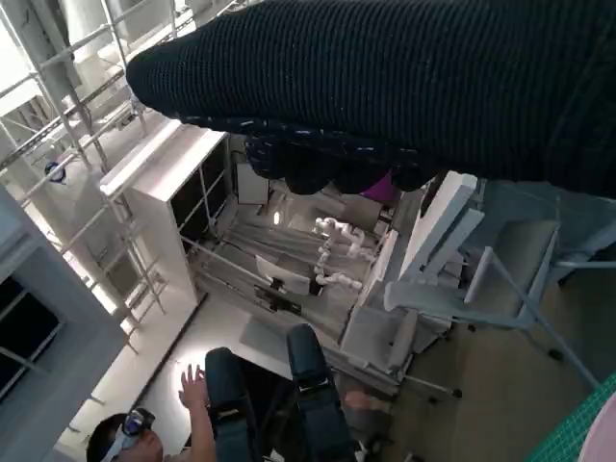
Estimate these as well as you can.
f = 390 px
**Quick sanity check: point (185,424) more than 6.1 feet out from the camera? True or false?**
True.

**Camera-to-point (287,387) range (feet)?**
12.1

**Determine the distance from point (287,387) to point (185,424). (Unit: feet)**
3.7

